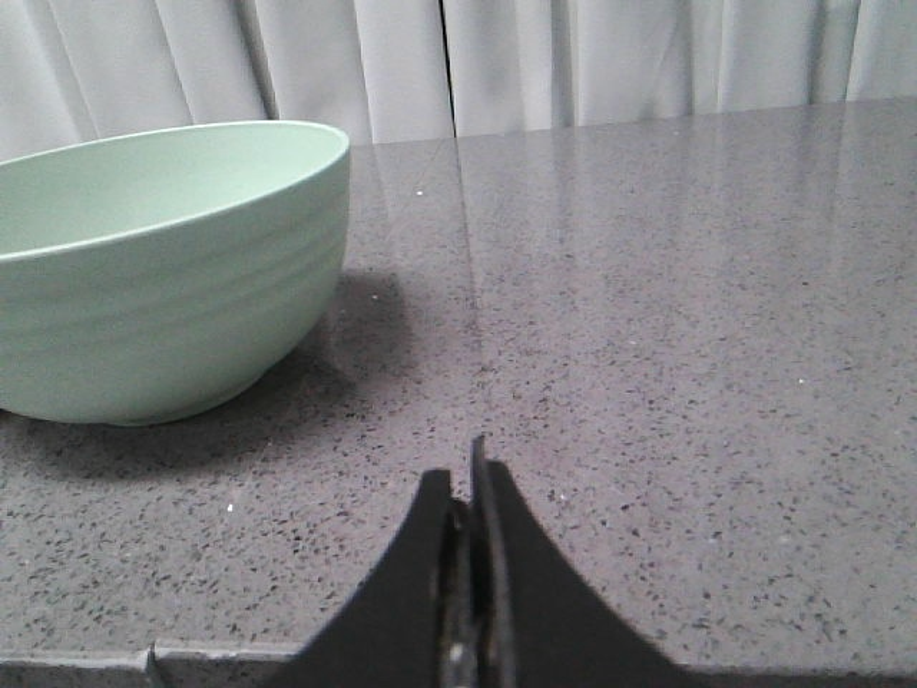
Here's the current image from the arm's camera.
- the bowl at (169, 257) less than 37 cm from the end effector fingertips
Write 1 for yes and 0 for no.
- 1
